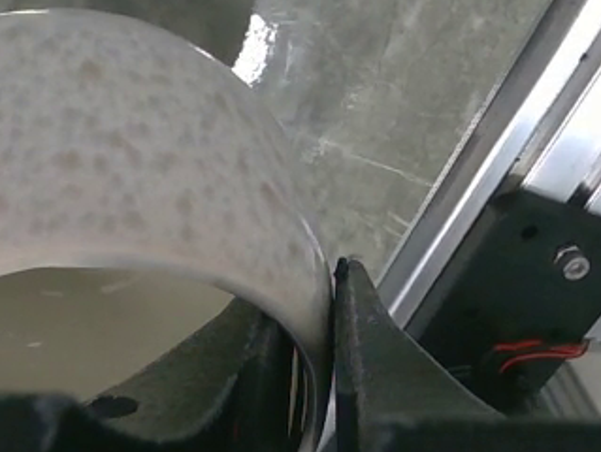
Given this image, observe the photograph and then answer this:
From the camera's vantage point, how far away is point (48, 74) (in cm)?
10.9

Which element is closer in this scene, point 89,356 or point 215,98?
point 215,98

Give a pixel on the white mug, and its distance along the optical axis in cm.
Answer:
[51,183], 9.6 cm

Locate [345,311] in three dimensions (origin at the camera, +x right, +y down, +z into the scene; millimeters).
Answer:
(7, 13, 112)

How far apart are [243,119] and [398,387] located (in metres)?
0.057

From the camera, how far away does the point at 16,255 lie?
90mm

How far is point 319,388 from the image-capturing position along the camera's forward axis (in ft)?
0.272

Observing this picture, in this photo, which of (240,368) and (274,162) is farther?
(274,162)

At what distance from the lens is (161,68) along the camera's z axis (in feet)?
0.385

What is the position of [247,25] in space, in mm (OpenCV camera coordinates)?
(-15, -57, 207)

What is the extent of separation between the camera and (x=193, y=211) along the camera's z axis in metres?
0.102

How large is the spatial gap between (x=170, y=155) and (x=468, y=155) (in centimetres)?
15.9

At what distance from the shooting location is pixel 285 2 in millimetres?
205

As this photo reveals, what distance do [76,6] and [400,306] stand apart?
0.157m

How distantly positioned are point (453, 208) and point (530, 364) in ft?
0.275

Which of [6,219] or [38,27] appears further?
[38,27]

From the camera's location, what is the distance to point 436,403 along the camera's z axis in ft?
0.252

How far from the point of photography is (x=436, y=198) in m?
0.254
